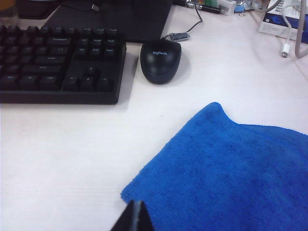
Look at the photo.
closer to viewer the mouse located at (160,59) vs the rag located at (225,172) ... the rag
estimated width of the mouse located at (160,59) ... 6 centimetres
